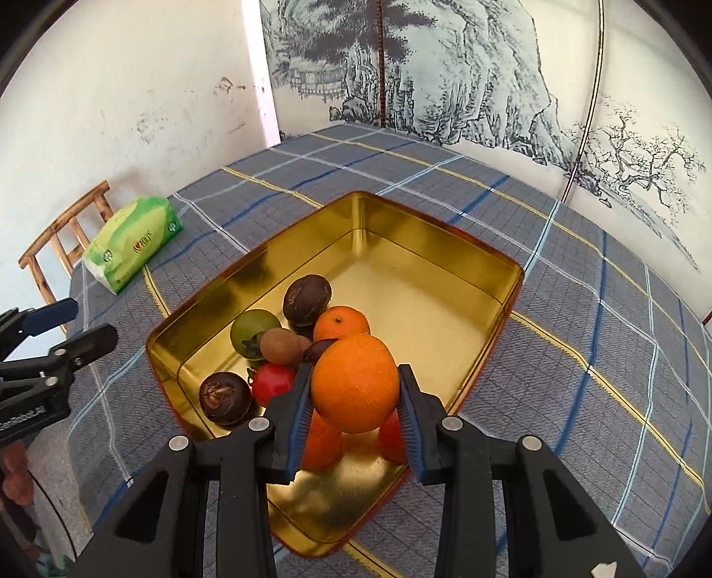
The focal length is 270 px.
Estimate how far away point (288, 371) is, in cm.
16.1
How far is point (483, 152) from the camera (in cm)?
50.6
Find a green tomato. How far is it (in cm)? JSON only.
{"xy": [250, 323], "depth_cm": 17.4}
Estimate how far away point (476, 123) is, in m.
0.47
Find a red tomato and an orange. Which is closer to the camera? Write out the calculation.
Red tomato: at (273, 380), depth ≈ 15.6 cm
Orange: at (354, 378), depth ≈ 9.4 cm
Comparison: 9.4 < 15.6
Answer: orange
